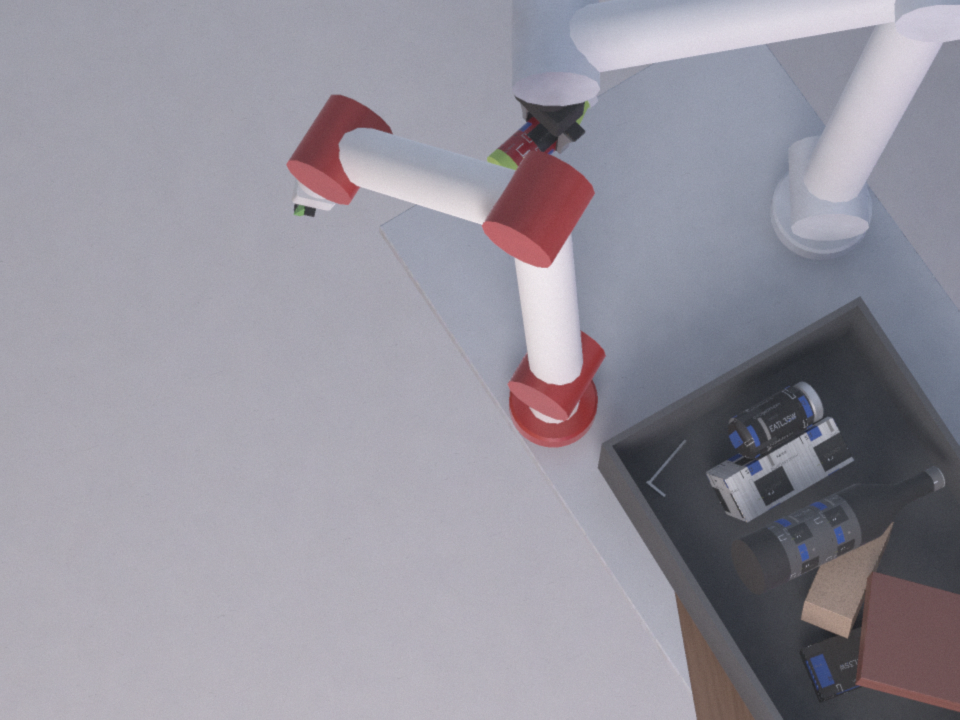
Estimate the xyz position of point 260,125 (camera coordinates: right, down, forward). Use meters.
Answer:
(-0.371, -0.396, 5.012)

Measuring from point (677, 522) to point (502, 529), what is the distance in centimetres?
88.6

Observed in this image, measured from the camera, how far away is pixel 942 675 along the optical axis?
3.771m

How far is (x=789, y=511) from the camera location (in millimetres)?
3955

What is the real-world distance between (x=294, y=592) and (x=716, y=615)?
3.767 feet

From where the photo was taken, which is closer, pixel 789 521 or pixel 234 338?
pixel 789 521

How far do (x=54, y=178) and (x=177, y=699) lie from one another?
91.5cm

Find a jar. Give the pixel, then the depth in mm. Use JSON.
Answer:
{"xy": [775, 420], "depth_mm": 3848}

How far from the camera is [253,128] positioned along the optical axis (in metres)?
5.011

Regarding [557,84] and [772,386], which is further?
[772,386]

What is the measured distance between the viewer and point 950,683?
3768 millimetres

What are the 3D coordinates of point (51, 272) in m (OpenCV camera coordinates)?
(-0.712, -0.145, 4.930)

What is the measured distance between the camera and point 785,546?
375.9 cm

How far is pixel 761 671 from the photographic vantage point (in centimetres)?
389.0

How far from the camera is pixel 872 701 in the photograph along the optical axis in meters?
3.879

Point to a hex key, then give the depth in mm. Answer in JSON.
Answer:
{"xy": [662, 468], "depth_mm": 3966}

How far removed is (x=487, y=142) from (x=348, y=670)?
3.056 ft

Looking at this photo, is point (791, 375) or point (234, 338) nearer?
point (791, 375)

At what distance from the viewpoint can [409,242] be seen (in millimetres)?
4069
